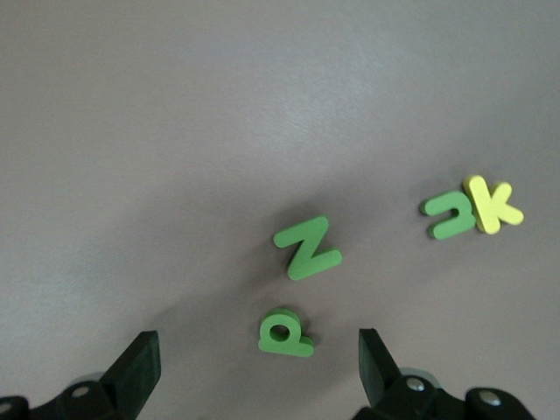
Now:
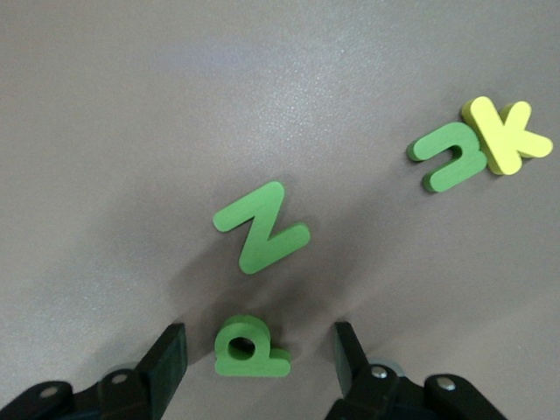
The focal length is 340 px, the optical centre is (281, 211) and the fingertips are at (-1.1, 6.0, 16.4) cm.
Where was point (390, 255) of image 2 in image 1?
[397, 279]
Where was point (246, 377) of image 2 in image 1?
[279, 354]
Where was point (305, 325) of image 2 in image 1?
[328, 322]
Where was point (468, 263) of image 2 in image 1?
[452, 292]
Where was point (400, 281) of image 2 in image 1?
[402, 299]
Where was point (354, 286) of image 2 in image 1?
[369, 298]
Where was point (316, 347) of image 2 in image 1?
[334, 338]
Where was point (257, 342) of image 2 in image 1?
[292, 329]
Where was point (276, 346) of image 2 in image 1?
[304, 334]
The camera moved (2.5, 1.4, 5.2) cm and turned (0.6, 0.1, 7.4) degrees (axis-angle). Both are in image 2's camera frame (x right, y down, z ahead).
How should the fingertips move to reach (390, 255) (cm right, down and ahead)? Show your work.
In image 1: (397, 279)
Lens distortion: small
Without the rotation = (397, 279) rotated by (-0.6, -0.1, -7.4) degrees = (405, 267)
Disparity in x = 405 − 390 = 15 px
Pixels from centre = 405 − 281 = 124 px
Depth = (focal length × move right − pixels from centre × move ahead) / disparity = (340 × 2.5 − 124 × 5.2) / 15 = (850 − 644.8) / 15 = 205.2 / 15 = 13.7 cm
Right of the camera = (x − centre x) × depth / focal length = (390 − 281) × 13.7 / 340 = 4.4 cm
Down from the camera = (y − centre y) × depth / focal length = (255 − 211) × 13.7 / 340 = 1.8 cm
From the fingertips = (right, down, depth) − fingertips = (4.4, 1.8, 13.7) − (-1.1, 6.0, 16.4) = (5.5, -4.2, -2.7) cm
Between the fingers? no
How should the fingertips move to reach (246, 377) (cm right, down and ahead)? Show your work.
In image 1: (279, 354)
Lens distortion: small
Without the rotation = (279, 354) rotated by (-0.6, -0.1, -7.4) degrees = (297, 357)
Disparity in x = 297 − 246 = 51 px
Pixels from centre = 297 − 281 = 16 px
Depth = (focal length × move right − pixels from centre × move ahead) / disparity = (340 × 2.5 − 16 × 5.2) / 51 = (850 − 83.2) / 51 = 766.8 / 51 = 15.0 cm
Right of the camera = (x − centre x) × depth / focal length = (246 − 281) × 15.0 / 340 = -1.5 cm
Down from the camera = (y − centre y) × depth / focal length = (377 − 211) × 15.0 / 340 = 7.3 cm
From the fingertips = (right, down, depth) − fingertips = (-1.5, 7.3, 15.0) − (-1.1, 6.0, 16.4) = (-0.4, 1.3, -1.4) cm
Between the fingers? maybe
